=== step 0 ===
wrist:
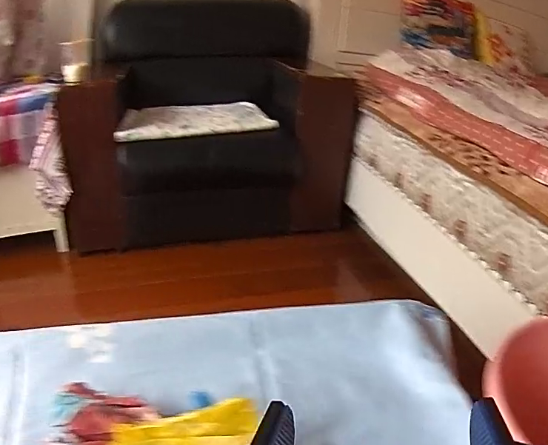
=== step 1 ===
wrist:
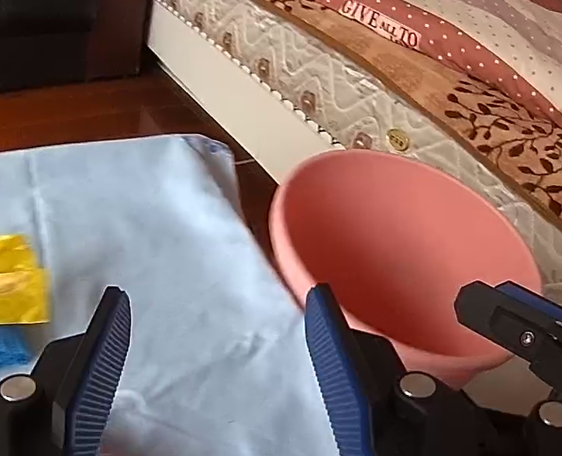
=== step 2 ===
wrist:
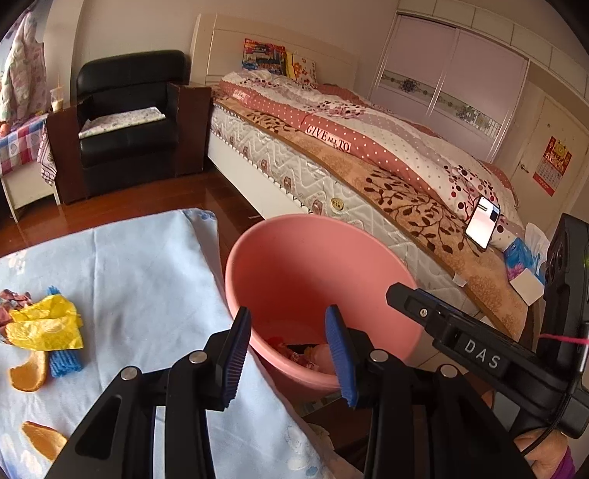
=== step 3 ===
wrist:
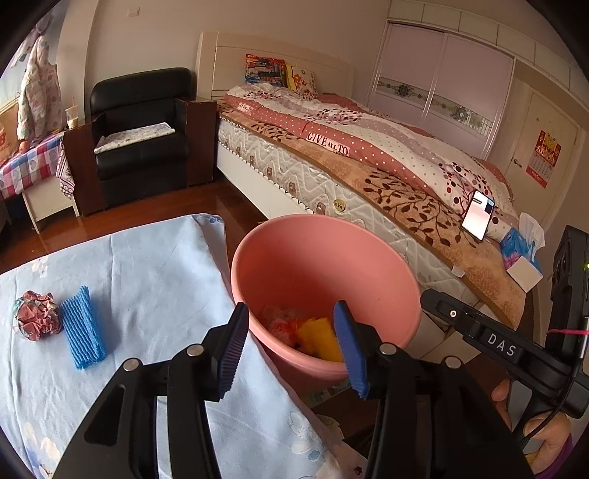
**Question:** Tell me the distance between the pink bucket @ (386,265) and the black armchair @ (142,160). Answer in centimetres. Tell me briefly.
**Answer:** Close to 125.1 cm.

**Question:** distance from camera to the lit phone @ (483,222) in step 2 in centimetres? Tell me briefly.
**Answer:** Somewhere near 47.1 cm.

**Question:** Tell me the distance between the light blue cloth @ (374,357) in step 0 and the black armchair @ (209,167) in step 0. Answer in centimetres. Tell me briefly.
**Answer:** My estimate is 106.5 cm.

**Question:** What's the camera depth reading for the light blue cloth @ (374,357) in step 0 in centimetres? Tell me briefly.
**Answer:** Approximately 35.1 cm.

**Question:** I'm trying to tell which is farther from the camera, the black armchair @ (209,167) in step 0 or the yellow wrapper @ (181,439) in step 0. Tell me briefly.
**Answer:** The black armchair is further away.

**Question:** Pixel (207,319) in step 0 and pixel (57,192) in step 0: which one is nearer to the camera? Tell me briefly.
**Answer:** Pixel (207,319) in step 0, it seems.

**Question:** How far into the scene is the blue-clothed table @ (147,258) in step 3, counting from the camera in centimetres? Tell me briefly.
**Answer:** It's roughly 24.9 cm from the lens.

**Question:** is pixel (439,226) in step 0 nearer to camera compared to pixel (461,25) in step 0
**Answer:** yes

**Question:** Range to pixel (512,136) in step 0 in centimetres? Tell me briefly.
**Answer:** About 89.3 cm.

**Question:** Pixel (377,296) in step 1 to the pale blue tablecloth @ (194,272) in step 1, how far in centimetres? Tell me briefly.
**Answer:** Just about 24.9 cm.

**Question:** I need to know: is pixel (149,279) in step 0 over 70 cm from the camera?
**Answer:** yes

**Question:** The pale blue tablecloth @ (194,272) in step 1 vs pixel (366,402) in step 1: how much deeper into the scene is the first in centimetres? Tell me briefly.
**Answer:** The pale blue tablecloth @ (194,272) in step 1 is 23.1 cm farther back.

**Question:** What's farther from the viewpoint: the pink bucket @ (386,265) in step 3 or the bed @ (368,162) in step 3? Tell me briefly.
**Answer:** The bed is deeper.

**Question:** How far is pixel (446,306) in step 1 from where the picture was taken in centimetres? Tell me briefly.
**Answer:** Estimated at 44.8 cm.

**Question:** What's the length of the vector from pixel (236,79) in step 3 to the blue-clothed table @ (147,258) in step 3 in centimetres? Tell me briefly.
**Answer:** ~183.5 cm

